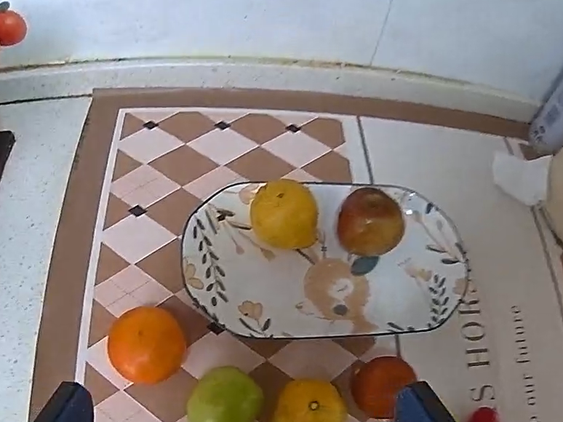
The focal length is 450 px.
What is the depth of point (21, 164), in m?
0.454
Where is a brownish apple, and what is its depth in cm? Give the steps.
Pixel: (371, 220)
Opposite edges: (370, 187), (370, 257)
Apparent span = 257 - 187 = 70 px
Real span: about 6.2 cm
Distance from the camera = focal length * real span / apparent span = 450 * 6.2 / 70 = 39.9 cm
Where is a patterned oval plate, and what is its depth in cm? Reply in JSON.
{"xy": [384, 293], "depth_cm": 40.1}
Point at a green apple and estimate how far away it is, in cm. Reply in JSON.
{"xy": [224, 401], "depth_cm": 31.5}
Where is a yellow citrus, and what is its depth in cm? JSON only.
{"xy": [309, 413], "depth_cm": 30.5}
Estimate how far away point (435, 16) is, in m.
0.415
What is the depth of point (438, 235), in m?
0.421
